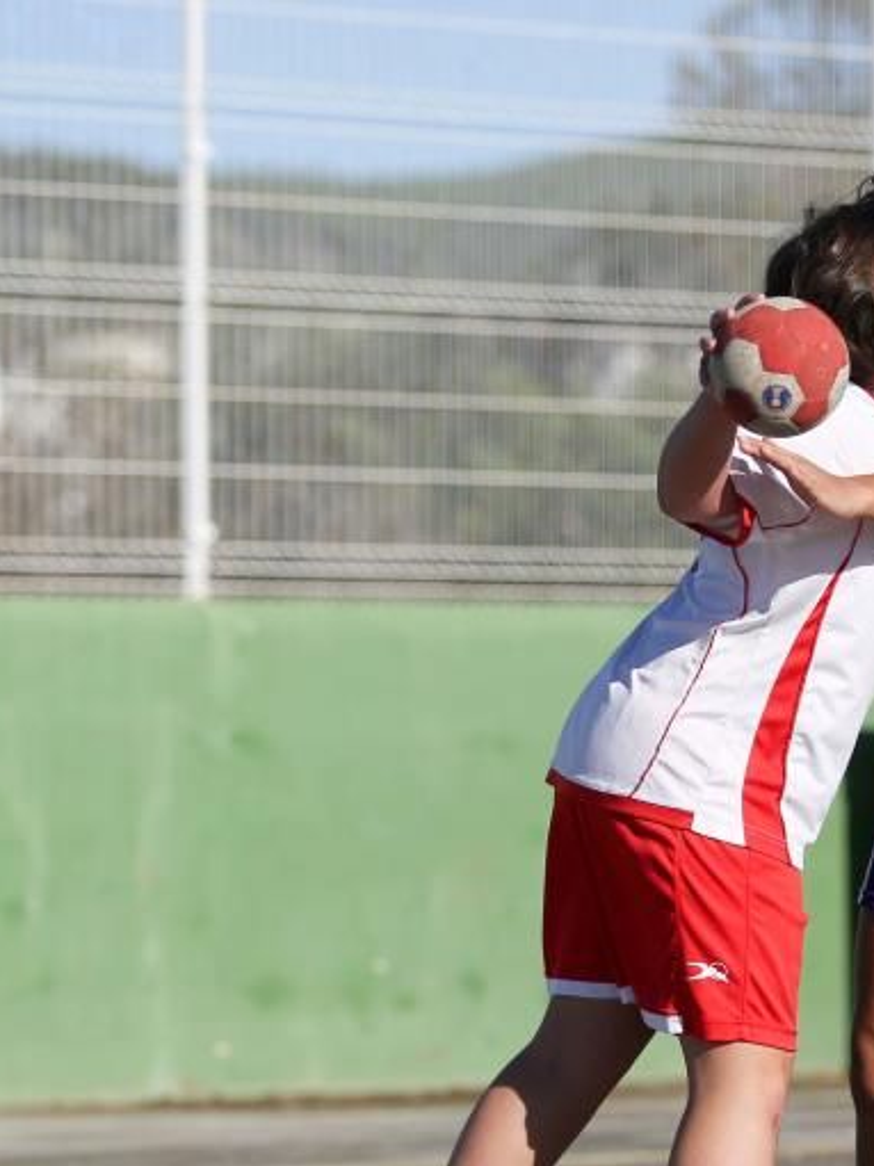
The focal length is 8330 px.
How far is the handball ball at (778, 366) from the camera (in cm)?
1121.1
